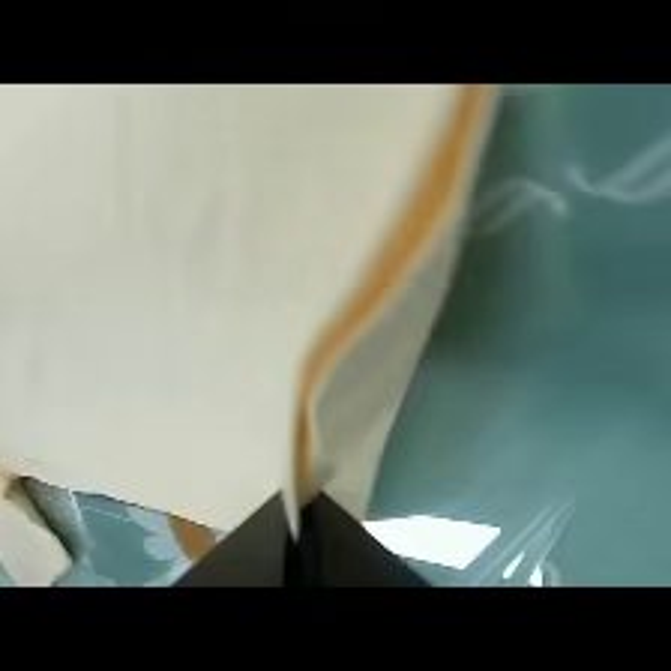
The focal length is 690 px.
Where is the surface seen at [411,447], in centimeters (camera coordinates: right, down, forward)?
(3.7, 2.3, 21.0)

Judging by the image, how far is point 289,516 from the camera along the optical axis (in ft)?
0.57

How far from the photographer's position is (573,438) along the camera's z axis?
17.2 centimetres

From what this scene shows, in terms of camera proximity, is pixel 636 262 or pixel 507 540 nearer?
pixel 636 262

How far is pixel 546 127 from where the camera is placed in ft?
0.48

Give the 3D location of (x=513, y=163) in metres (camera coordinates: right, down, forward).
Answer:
(0.050, -0.047, 0.155)

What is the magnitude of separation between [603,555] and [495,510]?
0.099ft

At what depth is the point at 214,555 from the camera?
146 mm

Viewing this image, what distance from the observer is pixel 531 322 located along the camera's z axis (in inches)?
6.58

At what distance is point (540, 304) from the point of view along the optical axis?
16.4cm

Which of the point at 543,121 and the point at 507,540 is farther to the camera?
the point at 507,540

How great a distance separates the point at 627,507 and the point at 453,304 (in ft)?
0.22

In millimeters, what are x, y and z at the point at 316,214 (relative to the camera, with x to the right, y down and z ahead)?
(7, -46, 199)

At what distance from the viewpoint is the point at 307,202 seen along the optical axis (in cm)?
19.9

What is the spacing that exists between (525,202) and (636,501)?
0.252ft

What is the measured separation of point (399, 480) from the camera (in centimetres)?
21.9

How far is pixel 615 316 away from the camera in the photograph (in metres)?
0.15

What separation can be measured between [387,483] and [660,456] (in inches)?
3.37

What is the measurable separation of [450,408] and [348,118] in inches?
3.29

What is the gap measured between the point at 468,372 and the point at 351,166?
2.51 inches
